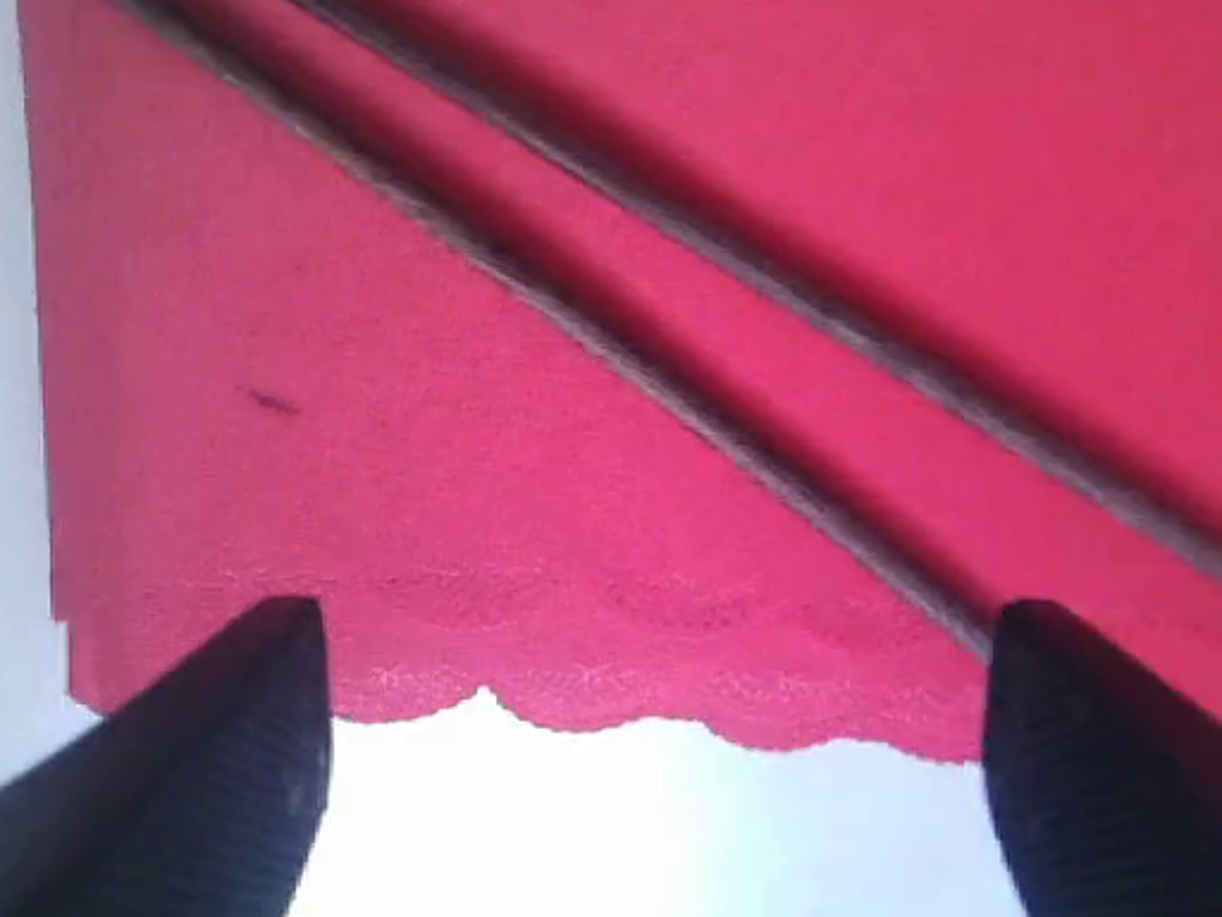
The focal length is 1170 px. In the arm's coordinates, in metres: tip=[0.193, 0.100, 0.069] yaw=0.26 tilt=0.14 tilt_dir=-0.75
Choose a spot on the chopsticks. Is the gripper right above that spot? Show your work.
Chopsticks: at (614, 187)
Spot straight below the gripper: (623, 345)
Gap right in the image ≈ -0.002 m
Gap up in the image ≈ 0.027 m
Image right, in the arm's axes = (cos(yaw), sin(yaw)) = (cos(0.26), sin(0.26)) = (0.966, 0.257)
Image up, in the arm's axes = (-sin(yaw), cos(yaw)) = (-0.257, 0.966)
Move = gap right × image right + gap up × image up = -0.002 × (0.966, 0.257) + 0.027 × (-0.257, 0.966) = (-0.009, 0.026) m
New position = tip + move = (0.193, 0.100) + (-0.009, 0.026) = (0.184, 0.126) m
Length of the move = √((-0.009)² + 0.026²) = 0.028 m
Lined up (within 0.02 m)? 0.028 ≥ 0.02, so no
